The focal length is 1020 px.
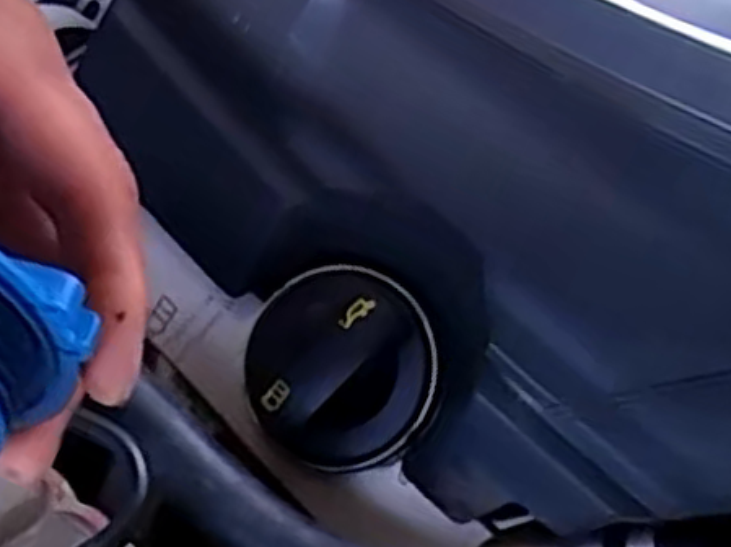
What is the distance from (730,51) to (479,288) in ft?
0.404

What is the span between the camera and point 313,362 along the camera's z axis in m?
0.363

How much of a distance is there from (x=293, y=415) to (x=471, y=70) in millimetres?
138

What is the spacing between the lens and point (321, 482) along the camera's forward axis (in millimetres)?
365

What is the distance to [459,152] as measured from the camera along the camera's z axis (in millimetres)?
355

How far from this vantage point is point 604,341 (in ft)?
1.075

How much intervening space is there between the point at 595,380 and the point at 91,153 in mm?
181

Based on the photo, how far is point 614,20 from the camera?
14.30 inches

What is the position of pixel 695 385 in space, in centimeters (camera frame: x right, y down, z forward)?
(10.2, 3.4, 31.4)

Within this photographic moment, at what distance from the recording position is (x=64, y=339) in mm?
199

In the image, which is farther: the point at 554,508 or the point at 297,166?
the point at 297,166

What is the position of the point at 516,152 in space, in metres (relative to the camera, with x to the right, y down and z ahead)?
(0.053, -0.042, 0.351)

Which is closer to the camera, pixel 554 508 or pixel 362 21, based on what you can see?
pixel 554 508

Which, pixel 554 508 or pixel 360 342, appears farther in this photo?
pixel 360 342

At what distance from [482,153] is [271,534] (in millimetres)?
146

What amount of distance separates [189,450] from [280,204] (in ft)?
0.312

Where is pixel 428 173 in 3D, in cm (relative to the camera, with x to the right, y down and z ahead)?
(2.2, -3.5, 35.4)

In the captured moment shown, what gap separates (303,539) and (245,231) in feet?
0.388

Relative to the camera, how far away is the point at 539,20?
362 millimetres

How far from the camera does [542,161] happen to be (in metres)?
0.347

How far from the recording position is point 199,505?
31.5 cm
